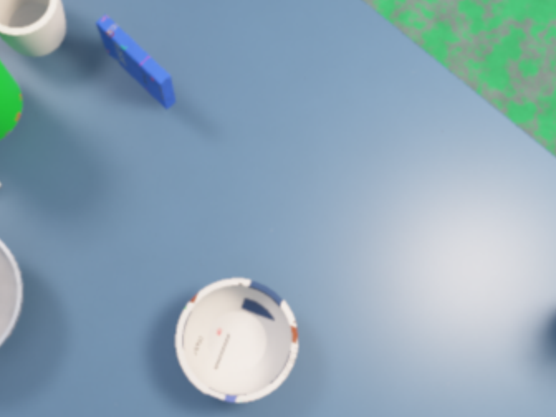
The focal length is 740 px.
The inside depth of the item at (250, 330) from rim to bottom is 2.8 cm.
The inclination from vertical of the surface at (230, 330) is 90 deg.
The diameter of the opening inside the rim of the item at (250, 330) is 7.6 cm.
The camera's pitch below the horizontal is 77 deg.
